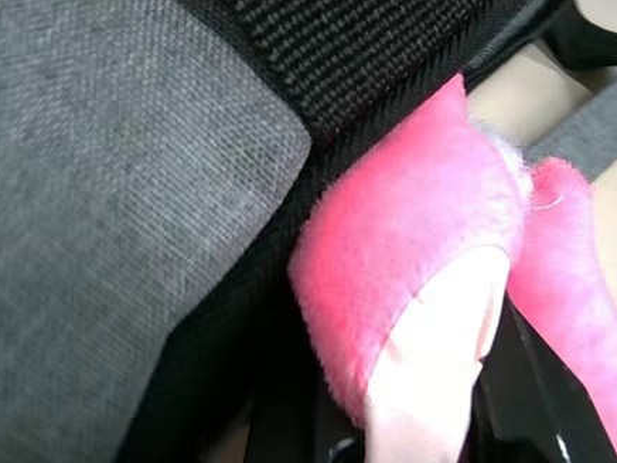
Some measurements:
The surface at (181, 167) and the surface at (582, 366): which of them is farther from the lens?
the surface at (582, 366)
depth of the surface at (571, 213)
10.0 cm
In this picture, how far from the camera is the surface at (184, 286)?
6.3 cm
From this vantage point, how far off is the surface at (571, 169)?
10.8 cm
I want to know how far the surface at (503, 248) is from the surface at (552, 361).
1.6 cm
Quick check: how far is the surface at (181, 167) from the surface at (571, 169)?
8.2 cm
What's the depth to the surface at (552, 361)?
6.3 cm
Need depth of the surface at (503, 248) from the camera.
6.0 cm
